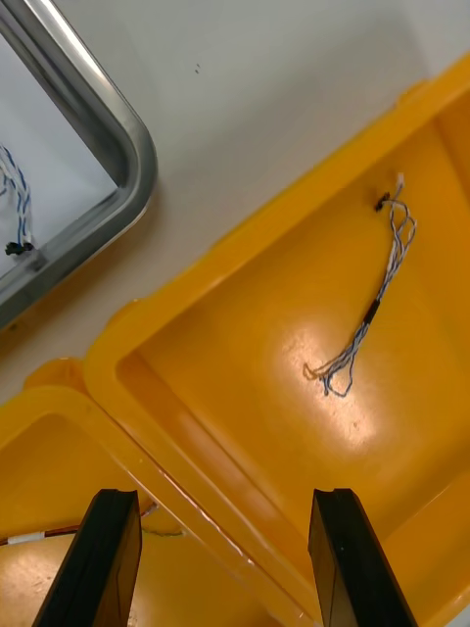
(1) Please tell me the depth of the point at (x=44, y=366) as seen from the camera. Round it. Spell it out.
Solution: twenty-four centimetres
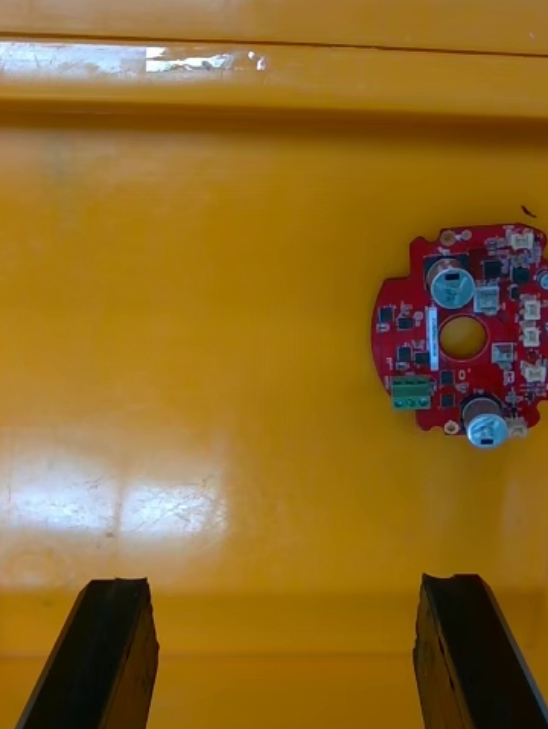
(2) Please tell me the depth of the point at (x=121, y=17) as seen from the camera. Round it. Spell it out.
Solution: fourteen centimetres
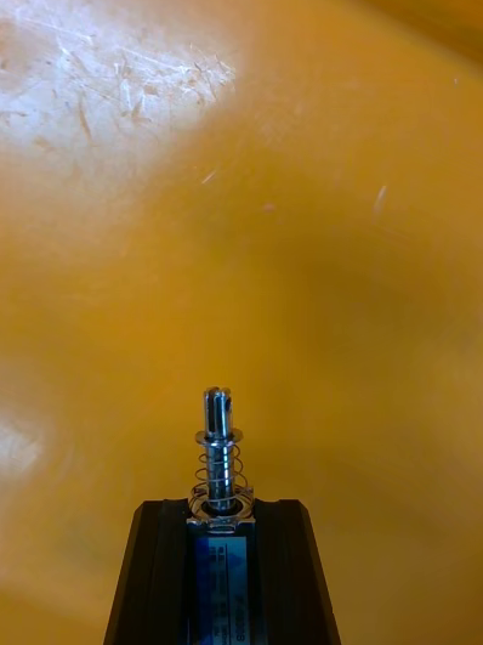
(3) Please tell me the depth of the point at (x=183, y=296) as seen from the camera. Round it. Spell it out.
Solution: fourteen centimetres
